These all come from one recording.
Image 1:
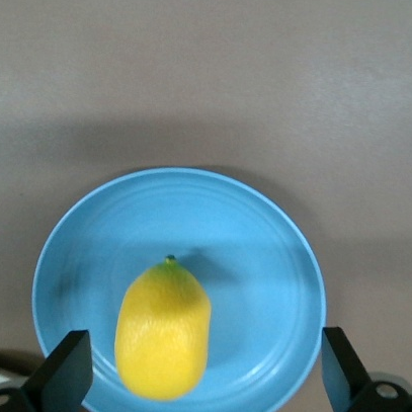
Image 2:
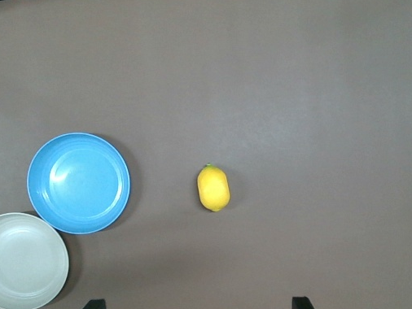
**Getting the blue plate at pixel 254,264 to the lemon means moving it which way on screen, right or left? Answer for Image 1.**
left

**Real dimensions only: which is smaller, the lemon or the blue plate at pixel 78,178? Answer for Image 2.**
the lemon

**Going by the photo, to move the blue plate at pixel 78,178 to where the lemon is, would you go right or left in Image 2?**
right

